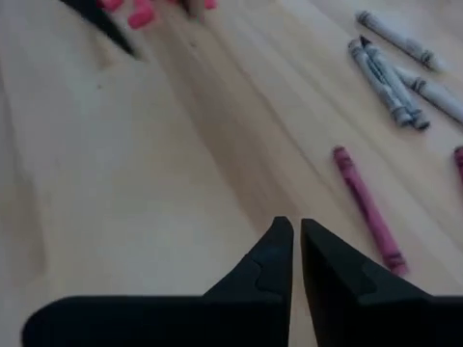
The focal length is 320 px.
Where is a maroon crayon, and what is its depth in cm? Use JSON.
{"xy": [394, 259], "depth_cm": 16.1}
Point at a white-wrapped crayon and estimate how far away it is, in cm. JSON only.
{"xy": [427, 88], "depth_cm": 20.7}
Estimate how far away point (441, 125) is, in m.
0.20
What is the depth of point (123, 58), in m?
0.25
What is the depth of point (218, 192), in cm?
18.8
